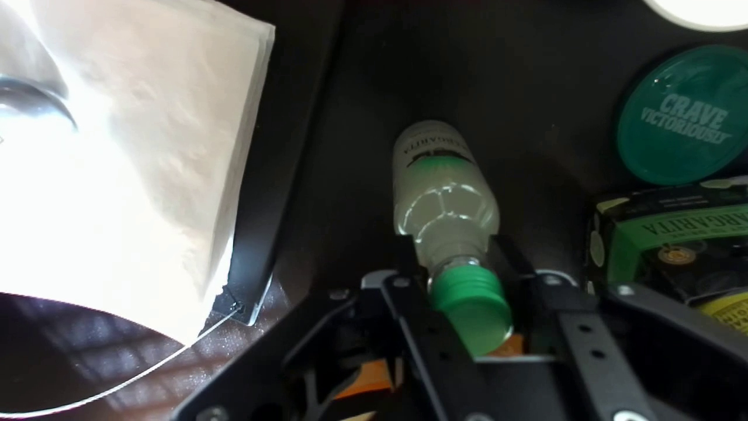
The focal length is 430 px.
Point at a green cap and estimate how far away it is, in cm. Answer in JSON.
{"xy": [470, 292], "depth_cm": 13.3}
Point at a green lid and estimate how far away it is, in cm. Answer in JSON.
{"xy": [684, 114], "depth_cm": 26.3}
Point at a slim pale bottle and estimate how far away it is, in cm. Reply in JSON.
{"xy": [444, 187], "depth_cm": 18.4}
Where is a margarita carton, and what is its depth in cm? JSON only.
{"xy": [678, 234], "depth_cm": 23.7}
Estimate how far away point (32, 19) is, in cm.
17.2
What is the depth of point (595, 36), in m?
0.246
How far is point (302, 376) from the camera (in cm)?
9.5
